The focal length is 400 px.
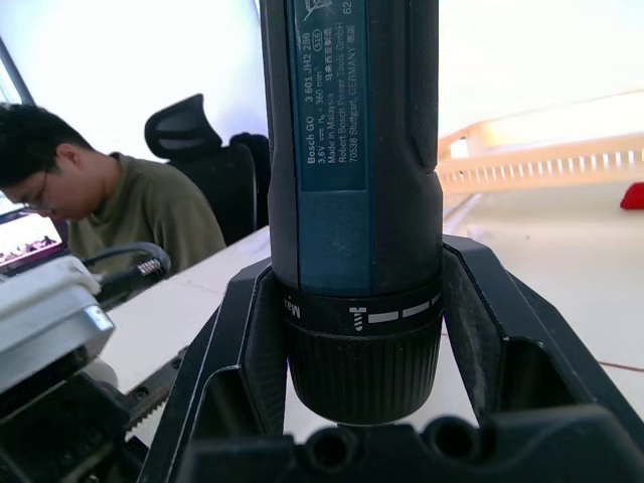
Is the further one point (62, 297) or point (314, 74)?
point (62, 297)

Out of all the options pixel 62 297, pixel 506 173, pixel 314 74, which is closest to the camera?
pixel 314 74

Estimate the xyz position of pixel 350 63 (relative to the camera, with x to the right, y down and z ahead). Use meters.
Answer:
(0.005, -0.030, 0.067)

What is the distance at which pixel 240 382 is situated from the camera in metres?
0.062

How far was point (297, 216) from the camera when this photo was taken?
78mm

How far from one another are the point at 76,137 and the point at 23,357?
98.6 centimetres

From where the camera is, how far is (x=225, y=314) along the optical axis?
7.2 cm

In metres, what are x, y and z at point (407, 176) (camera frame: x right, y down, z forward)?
(0.016, -0.012, 0.073)

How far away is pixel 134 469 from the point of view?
132 millimetres

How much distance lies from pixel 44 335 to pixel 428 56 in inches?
4.25

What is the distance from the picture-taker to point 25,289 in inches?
3.80

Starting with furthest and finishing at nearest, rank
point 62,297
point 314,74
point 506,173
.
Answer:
point 506,173, point 62,297, point 314,74

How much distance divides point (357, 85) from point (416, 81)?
0.037 ft

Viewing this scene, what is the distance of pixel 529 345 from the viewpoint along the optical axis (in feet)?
0.197

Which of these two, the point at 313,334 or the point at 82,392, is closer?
the point at 313,334

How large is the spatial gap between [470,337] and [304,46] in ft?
0.198

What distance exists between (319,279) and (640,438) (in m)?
0.053

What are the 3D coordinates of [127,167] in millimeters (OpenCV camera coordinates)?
(-472, -174, 932)

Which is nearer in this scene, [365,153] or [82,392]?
[365,153]

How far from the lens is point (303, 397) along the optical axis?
9.4 cm

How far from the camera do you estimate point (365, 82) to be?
67 mm

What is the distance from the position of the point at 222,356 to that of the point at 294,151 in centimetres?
3.9

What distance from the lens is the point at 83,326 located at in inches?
3.97
